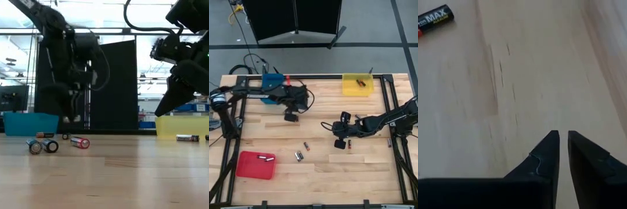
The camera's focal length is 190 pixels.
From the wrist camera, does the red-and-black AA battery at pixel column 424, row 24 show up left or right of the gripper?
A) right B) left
B)
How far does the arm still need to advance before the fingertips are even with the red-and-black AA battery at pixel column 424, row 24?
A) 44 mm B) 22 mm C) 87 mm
C)
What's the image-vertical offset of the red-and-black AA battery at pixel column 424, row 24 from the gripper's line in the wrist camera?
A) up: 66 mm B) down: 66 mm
A)
